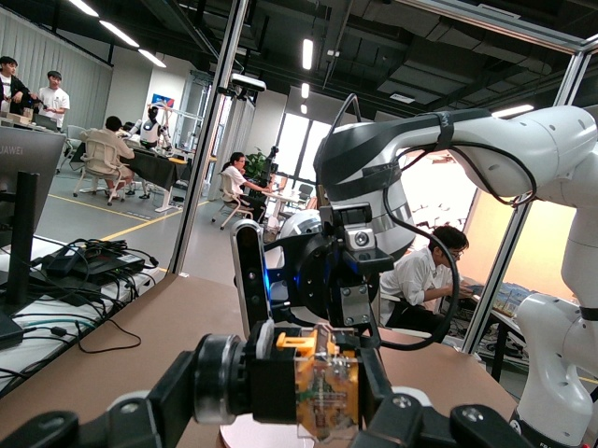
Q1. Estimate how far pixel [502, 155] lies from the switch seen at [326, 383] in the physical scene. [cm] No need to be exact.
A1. Around 45 centimeters.

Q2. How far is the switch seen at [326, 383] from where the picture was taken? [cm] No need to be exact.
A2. Around 13 centimeters.

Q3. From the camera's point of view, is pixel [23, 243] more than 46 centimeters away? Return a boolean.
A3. True

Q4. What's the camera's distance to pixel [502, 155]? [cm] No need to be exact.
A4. Around 47 centimeters.

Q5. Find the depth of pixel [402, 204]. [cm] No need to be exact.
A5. Around 42 centimeters.

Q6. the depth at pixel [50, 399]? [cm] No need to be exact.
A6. Around 64 centimeters.

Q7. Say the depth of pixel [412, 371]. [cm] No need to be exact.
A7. Around 115 centimeters.

